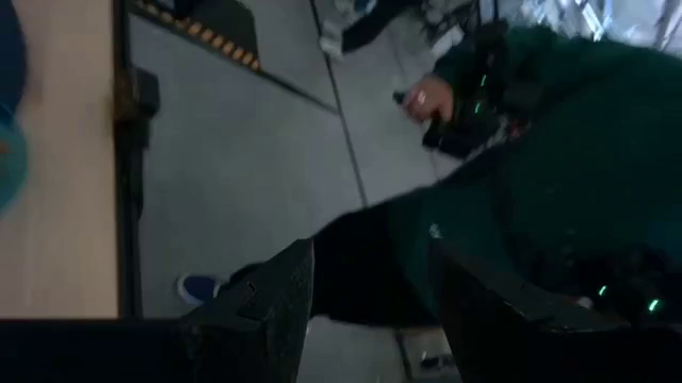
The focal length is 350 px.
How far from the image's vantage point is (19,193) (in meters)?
0.28

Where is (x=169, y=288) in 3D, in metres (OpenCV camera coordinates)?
(-0.605, 0.328, 1.198)

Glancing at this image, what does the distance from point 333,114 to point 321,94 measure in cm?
16.9

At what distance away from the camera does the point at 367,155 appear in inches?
107.04

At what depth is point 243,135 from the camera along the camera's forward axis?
1757mm

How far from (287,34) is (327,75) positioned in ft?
1.42

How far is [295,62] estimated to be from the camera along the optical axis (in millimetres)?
2419

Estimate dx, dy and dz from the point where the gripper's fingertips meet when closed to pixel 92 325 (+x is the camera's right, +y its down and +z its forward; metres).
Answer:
(-0.036, -0.006, -0.075)

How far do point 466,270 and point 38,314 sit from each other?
33.1cm

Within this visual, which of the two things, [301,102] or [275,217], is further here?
[301,102]

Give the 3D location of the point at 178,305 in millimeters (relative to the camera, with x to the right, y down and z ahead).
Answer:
(-576, 388, 1199)

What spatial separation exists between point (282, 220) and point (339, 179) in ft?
2.17

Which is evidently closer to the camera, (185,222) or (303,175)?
(185,222)

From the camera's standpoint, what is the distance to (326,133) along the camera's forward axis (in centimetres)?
239.6

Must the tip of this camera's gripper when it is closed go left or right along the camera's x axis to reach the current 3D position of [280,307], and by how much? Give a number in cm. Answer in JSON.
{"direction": "left", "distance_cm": 2.2}

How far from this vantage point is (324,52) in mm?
2822

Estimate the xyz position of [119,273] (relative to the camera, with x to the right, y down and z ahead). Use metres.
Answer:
(-0.209, 0.074, 0.319)

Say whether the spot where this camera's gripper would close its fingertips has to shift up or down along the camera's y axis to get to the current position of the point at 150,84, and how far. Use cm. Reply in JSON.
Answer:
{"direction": "up", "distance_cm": 13.3}

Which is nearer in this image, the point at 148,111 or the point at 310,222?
the point at 148,111

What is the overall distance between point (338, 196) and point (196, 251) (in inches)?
42.14

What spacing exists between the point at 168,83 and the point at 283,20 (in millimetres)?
1303

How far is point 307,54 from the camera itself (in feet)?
8.53

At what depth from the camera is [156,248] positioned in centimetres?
121.5

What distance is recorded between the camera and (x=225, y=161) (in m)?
1.60

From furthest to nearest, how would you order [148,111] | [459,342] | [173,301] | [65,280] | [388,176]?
[388,176], [173,301], [148,111], [65,280], [459,342]

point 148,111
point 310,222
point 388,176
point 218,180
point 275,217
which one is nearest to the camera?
point 148,111

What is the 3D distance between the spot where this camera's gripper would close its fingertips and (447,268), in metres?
0.03
